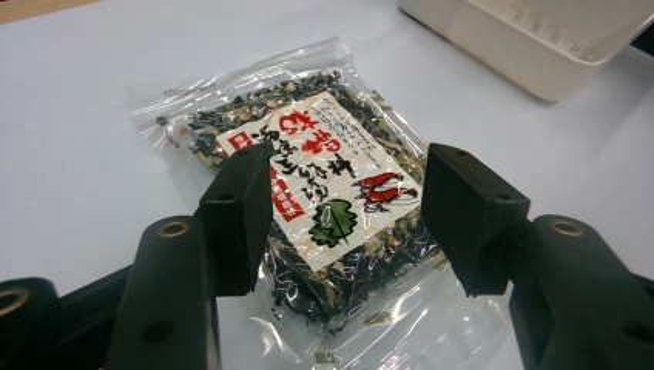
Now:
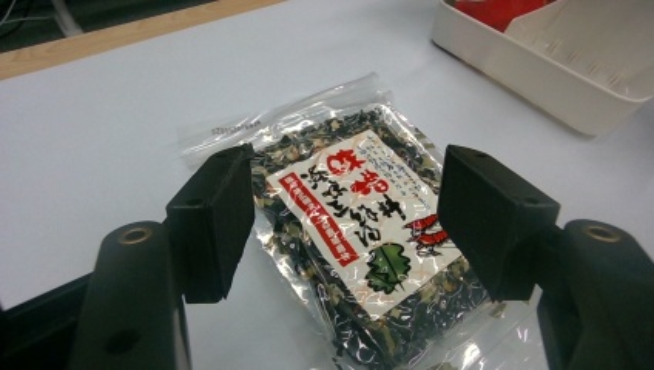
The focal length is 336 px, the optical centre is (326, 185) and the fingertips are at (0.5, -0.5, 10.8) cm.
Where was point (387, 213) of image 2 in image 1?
[337, 171]
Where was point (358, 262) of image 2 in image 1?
[303, 218]
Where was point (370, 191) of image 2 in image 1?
[321, 151]
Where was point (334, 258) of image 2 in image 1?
[279, 213]
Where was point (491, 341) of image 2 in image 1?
[431, 291]
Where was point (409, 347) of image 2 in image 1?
[350, 298]
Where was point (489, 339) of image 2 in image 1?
[430, 290]
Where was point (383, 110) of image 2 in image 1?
[342, 73]
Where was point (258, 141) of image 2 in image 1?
[210, 102]
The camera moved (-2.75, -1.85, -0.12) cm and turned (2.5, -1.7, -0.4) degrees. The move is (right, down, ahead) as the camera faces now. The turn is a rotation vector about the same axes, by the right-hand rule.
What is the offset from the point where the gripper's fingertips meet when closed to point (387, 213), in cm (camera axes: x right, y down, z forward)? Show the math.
In image 1: (337, 171)
Lens distortion: small
With the camera's turn undone = (337, 171) rotated by (-2.5, 1.7, 0.4) degrees = (347, 186)
Shift in x = 347 - 387 = -40 px
Pixels from centre = 347 - 326 = 21 px
Depth = (focal length * move right - pixels from centre * move ahead) / shift = (336 * (-2.75) - 21 * (-0.12)) / (-40) = (-924 - (-2.52)) / (-40) = -921.48 / (-40) = 23.0 cm
Right of the camera = (x - centre x) * depth / focal length = (387 - 326) * 23.0 / 336 = 4.2 cm
Down from the camera = (y - centre y) * depth / focal length = (213 - 185) * 23.0 / 336 = 1.9 cm
From the fingertips = (right, down, depth) - fingertips = (4.2, 1.9, 23.0) - (0.5, -0.5, 10.8) = (3.7, 2.4, 12.2) cm
Is that point where the fingertips would close? no
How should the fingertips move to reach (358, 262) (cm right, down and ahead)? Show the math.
In image 1: (303, 218)
Lens distortion: small
With the camera's turn undone = (303, 218) rotated by (-2.5, 1.7, 0.4) degrees = (313, 233)
Shift in x = 313 - 358 = -45 px
Pixels from centre = 313 - 326 = -13 px
Depth = (focal length * move right - pixels from centre * move ahead) / shift = (336 * (-2.75) - (-13) * (-0.12)) / (-45) = (-924 - 1.56) / (-45) = -925.56 / (-45) = 20.6 cm
Right of the camera = (x - centre x) * depth / focal length = (358 - 326) * 20.6 / 336 = 2.0 cm
Down from the camera = (y - centre y) * depth / focal length = (262 - 185) * 20.6 / 336 = 4.7 cm
From the fingertips = (right, down, depth) - fingertips = (2.0, 4.7, 20.6) - (0.5, -0.5, 10.8) = (1.5, 5.2, 9.8) cm
Is that point where the fingertips would close? no
